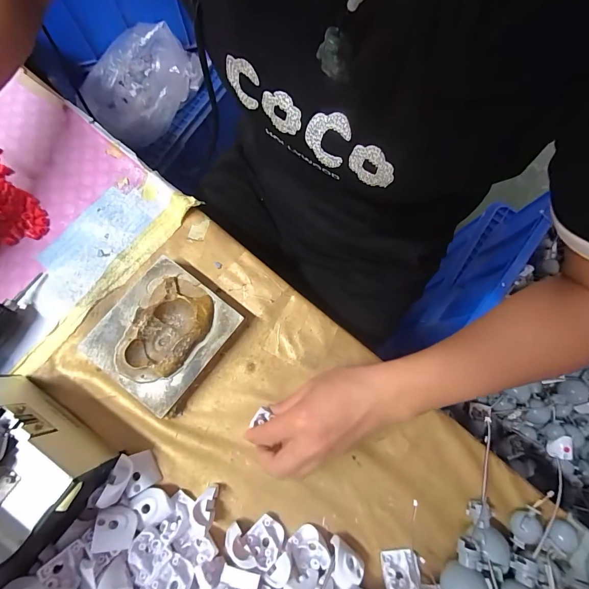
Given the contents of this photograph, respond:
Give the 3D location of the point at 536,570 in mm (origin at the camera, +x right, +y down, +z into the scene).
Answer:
(196, 224, 274)

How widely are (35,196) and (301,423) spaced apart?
1.186ft

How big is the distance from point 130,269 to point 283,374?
19.1cm

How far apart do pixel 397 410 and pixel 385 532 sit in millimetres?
138

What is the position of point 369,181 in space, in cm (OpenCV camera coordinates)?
(5.4, -8.0, 24.2)

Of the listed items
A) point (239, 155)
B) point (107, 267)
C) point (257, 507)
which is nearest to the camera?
point (257, 507)

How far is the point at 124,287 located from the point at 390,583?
36.4 cm

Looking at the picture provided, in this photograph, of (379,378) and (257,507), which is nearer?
(379,378)

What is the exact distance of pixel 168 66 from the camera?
78.0cm

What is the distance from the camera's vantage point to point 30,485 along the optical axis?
244 mm

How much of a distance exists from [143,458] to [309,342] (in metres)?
0.19

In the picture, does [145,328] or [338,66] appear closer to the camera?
[338,66]

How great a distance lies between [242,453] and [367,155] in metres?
0.27

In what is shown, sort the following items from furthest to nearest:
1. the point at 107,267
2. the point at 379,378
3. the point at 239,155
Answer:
the point at 239,155
the point at 107,267
the point at 379,378

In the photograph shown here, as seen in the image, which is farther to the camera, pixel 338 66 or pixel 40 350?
pixel 40 350

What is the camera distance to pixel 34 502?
0.798 feet

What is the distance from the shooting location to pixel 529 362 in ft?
0.80

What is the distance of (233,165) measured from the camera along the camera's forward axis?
0.45m

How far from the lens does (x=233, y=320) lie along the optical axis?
320 mm

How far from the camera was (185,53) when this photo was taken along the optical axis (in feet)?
2.85

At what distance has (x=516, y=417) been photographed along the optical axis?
51.8cm

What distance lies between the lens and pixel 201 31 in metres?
0.24

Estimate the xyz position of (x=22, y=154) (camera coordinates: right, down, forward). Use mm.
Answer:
(-302, -156, 376)
